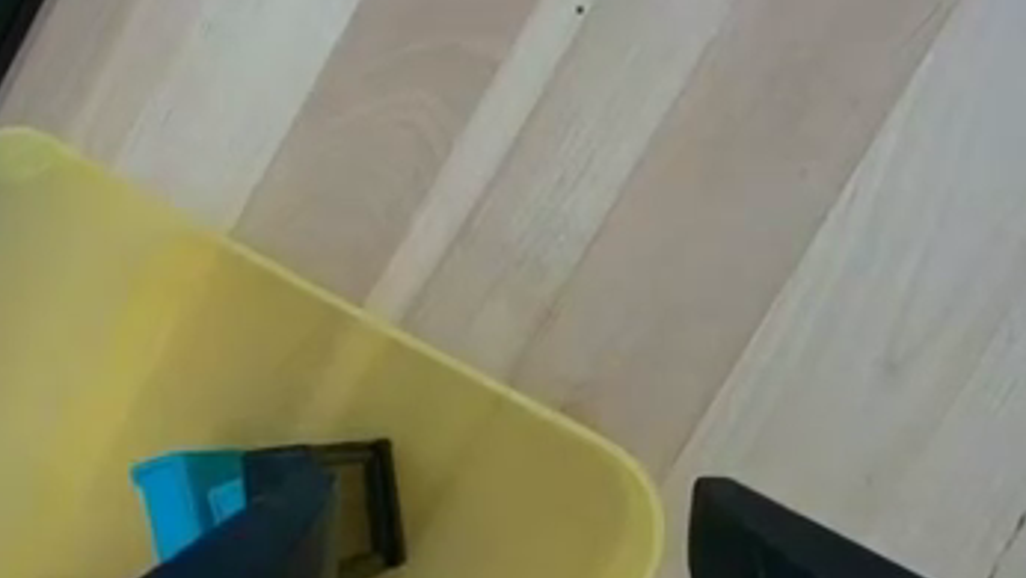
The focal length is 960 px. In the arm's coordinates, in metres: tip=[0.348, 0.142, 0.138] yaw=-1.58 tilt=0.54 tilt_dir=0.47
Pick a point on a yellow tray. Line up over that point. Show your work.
Yellow tray: at (99, 339)
Going straight down, the gripper lands at: (611, 487)
Offset right in the picture: about -0.152 m
Offset up in the picture: about 0.045 m
Picture right, in the arm's axes = (cos(yaw), sin(yaw)) = (cos(-1.58), sin(-1.58)) = (-0.009, -1.000)
Picture up, in the arm's axes = (-sin(yaw), cos(yaw)) = (1.000, -0.009)
Move = offset right * picture right + offset up * picture up = -0.152 * (-0.009, -1.000) + 0.045 * (1.000, -0.009) = (0.046, 0.152) m
Goal = tip + move = (0.348, 0.142) + (0.046, 0.152) = (0.394, 0.294) m
Length of the move = sqrt(0.046^2 + 0.152^2) = 0.159 m
Already lined up (within 0.02 m)? 0.159 >= 0.02, so no
